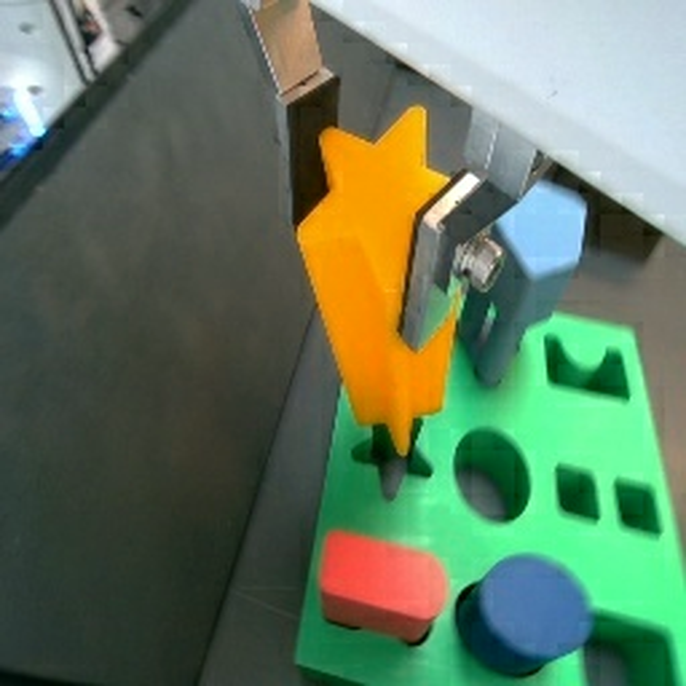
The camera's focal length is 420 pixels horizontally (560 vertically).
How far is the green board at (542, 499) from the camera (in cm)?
28.2
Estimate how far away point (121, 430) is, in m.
0.26
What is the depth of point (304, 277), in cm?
40.7
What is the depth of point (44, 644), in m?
0.22
